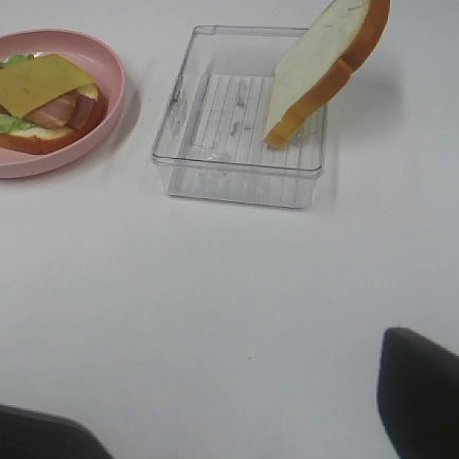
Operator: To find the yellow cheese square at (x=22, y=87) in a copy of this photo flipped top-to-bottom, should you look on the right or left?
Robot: Left
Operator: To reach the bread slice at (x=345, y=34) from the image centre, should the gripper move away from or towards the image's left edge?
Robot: Away from
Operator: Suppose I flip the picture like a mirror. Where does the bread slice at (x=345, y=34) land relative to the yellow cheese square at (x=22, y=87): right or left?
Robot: Left
